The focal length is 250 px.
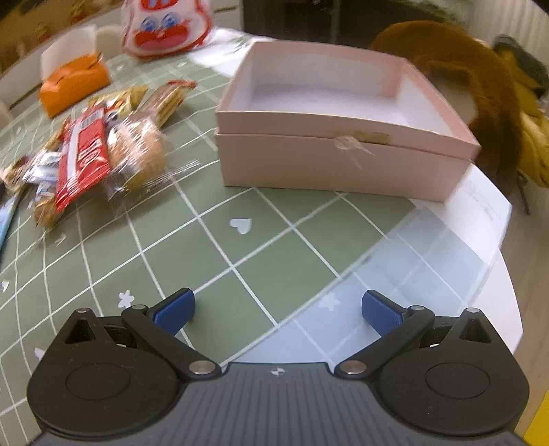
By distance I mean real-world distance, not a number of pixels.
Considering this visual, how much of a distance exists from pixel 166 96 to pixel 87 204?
0.150 metres

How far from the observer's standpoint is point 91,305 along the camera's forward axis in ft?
0.479

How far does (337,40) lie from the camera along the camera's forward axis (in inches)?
70.18

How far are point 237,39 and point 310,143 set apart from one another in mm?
480

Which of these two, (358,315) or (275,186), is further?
(275,186)

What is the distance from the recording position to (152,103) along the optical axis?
24.3 cm

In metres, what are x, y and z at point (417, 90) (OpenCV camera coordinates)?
(0.162, -0.164, 0.231)

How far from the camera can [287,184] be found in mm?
197

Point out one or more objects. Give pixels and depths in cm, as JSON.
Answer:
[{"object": "pink box", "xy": [343, 137], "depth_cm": 15.5}, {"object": "green checked table", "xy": [240, 247], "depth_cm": 17.4}, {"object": "red-and-white cartoon bag", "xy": [164, 27], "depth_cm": 36.5}, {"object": "red bar wrapper", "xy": [82, 154], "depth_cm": 17.2}]

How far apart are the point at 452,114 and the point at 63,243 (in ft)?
1.228

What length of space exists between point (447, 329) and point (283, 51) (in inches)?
12.69

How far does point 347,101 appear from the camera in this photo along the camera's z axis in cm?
28.5

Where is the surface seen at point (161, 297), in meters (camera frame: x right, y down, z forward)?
(-0.076, 0.044, 0.153)

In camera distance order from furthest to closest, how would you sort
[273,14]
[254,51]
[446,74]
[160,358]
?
[273,14], [446,74], [254,51], [160,358]

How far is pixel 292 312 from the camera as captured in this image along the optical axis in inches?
5.92

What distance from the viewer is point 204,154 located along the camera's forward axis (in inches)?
8.98

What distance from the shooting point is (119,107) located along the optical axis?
0.706ft

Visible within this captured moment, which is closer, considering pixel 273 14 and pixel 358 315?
pixel 358 315
